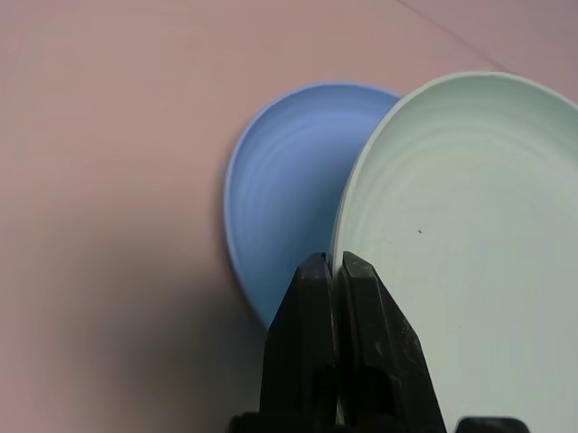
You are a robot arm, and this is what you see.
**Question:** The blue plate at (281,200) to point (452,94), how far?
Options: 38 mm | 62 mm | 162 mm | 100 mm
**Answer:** 100 mm

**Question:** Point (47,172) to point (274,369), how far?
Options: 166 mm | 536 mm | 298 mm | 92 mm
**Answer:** 166 mm

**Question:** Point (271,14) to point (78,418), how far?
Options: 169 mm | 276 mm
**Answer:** 276 mm

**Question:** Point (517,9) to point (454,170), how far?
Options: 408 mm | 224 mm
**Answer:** 408 mm

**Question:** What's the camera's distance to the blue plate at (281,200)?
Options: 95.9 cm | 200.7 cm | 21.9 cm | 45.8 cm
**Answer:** 21.9 cm

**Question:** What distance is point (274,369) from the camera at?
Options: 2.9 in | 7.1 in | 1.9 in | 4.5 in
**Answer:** 2.9 in

